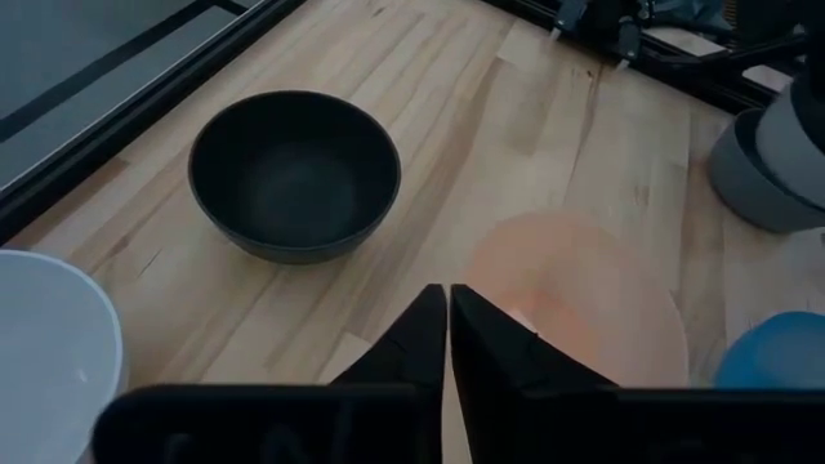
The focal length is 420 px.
Can you tell me the distance from the gripper's fingers to the white bowl at pixel (61, 340)?
Answer: The Euclidean distance from the gripper fingertips to the white bowl at pixel (61, 340) is 29.7 cm.
Along the approach direction, how far must the gripper still advance to reach the black bowl at pixel (297, 165)?
Answer: The forward distance from the fingertips along the gripper's pointing direction to the black bowl at pixel (297, 165) is 26.7 cm.
How far is the black bowl at pixel (297, 165) laterally from where the fingertips are?
Answer: The left/right gap between the gripper fingers and the black bowl at pixel (297, 165) measures 11.5 cm left.
